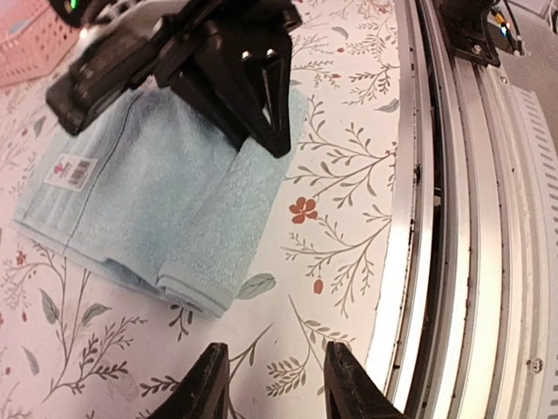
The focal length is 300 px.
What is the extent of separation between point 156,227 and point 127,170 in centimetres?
5.7

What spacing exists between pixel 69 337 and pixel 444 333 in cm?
24.2

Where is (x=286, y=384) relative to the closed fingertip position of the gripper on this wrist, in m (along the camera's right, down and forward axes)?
(0.005, 0.045, 0.047)

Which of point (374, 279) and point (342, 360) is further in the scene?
point (374, 279)

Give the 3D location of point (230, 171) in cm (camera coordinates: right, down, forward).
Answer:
(-2.5, -1.9, 16.3)

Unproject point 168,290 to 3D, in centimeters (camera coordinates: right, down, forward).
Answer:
(-5.1, 4.0, 13.0)

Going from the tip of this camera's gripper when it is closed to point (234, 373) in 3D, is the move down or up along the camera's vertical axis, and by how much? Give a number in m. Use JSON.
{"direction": "down", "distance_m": 0.040}

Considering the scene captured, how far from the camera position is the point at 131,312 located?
161 mm

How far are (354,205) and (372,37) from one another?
0.208m

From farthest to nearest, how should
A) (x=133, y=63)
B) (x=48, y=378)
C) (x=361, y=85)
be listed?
(x=361, y=85) → (x=48, y=378) → (x=133, y=63)

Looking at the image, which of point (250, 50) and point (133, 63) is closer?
point (133, 63)

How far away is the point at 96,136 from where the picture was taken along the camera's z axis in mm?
220

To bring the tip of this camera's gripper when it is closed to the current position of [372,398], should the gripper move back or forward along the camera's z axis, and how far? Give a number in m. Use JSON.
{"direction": "back", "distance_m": 0.034}

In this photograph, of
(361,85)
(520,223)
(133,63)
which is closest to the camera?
(133,63)

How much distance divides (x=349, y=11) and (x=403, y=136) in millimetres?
202

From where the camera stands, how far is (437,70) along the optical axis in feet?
0.827

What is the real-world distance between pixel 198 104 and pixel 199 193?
5.6cm

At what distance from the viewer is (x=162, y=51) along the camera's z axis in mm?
157

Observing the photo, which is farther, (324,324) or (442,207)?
(442,207)

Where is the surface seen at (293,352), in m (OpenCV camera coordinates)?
(0.009, 0.080, 0.149)

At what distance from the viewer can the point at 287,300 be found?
6.40 inches

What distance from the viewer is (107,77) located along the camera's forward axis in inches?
4.00

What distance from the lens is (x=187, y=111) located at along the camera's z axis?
0.710ft

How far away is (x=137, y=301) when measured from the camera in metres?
0.164

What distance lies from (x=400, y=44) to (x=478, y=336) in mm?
284

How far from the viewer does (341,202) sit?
18.8cm

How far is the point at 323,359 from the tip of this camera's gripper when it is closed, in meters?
0.067
